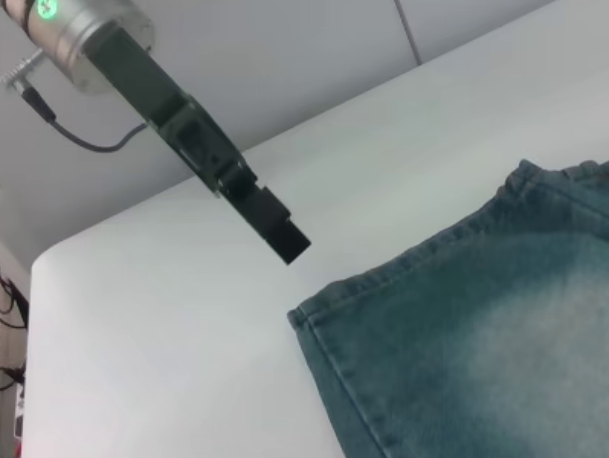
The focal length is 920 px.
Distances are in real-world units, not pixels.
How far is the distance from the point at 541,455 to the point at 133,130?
52.9 centimetres

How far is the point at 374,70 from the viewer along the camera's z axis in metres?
0.851

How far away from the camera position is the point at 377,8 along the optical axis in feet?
2.704

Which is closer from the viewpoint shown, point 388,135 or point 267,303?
point 267,303

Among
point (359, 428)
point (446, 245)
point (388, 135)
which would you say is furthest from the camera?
point (388, 135)

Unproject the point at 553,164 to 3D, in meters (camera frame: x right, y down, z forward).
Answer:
(0.158, -0.041, 0.588)

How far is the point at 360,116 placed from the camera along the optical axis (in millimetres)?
795

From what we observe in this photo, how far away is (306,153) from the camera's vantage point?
2.541 ft

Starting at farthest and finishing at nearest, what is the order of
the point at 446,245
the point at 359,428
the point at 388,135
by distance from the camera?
the point at 388,135 → the point at 446,245 → the point at 359,428

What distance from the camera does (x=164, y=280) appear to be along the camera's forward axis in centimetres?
67.4

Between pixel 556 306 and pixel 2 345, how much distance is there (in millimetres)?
2453

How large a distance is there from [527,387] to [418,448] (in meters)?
0.057

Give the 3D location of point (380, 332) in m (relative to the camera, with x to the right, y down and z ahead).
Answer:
(0.042, 0.056, 0.506)

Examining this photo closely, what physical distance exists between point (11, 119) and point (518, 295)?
1.610 ft

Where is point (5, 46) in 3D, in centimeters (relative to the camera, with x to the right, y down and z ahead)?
(-24.6, -15.0, 76.0)

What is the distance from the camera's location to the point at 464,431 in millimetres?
418

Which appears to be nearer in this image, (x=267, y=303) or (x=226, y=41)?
(x=267, y=303)

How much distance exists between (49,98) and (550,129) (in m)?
0.421

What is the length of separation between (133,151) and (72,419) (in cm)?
32.2

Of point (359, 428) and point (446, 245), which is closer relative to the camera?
point (359, 428)

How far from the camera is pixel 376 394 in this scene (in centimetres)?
46.3

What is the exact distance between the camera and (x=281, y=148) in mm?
808

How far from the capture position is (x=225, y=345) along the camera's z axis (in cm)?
56.2
